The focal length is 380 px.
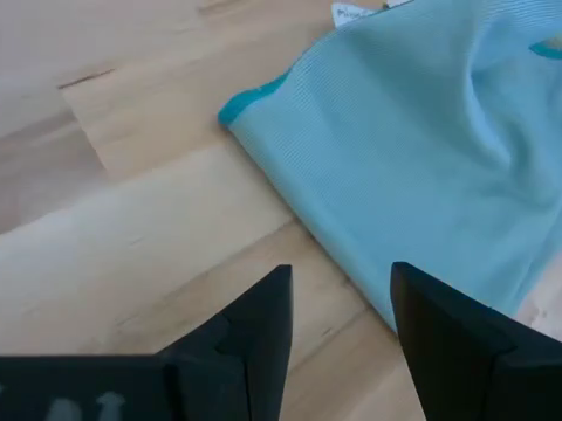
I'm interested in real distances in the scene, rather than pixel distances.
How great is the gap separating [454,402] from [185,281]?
10.3 cm

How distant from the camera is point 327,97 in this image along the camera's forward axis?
0.17 meters

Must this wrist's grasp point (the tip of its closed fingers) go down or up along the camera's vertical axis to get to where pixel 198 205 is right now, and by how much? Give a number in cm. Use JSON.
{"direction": "up", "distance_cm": 2.2}

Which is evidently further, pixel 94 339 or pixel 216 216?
pixel 216 216

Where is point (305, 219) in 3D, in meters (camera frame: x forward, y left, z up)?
(0.164, -0.011, -0.004)

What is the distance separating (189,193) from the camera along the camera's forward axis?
0.15 meters

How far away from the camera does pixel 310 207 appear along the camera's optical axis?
6.43 inches

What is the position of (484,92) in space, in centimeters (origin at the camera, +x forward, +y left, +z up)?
(20.6, -11.5, 6.6)

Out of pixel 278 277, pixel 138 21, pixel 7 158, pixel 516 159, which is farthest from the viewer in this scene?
pixel 516 159

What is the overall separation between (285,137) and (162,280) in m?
0.07

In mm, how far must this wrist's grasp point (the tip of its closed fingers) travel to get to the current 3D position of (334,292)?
63

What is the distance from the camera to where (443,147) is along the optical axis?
19.7 centimetres

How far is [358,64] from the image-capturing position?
0.569 ft

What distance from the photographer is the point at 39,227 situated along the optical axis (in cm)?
12.9

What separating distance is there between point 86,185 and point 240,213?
0.184 ft

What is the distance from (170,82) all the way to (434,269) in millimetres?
153

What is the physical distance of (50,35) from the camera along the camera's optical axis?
0.14 m

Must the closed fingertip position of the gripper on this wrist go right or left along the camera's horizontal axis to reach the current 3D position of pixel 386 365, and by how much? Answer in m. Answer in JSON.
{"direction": "right", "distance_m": 0.032}

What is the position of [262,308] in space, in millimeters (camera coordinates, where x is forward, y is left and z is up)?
(76, 4, -20)

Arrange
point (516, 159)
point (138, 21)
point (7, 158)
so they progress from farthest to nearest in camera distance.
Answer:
point (516, 159), point (138, 21), point (7, 158)

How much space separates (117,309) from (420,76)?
163mm

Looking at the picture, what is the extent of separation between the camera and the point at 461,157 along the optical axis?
0.20 metres

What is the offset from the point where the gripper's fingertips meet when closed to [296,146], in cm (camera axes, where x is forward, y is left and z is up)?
(5.3, 1.0, 4.7)

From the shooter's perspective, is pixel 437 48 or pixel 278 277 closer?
pixel 278 277

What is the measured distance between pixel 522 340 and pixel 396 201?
0.435 feet

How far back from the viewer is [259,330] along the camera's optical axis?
2.61 inches
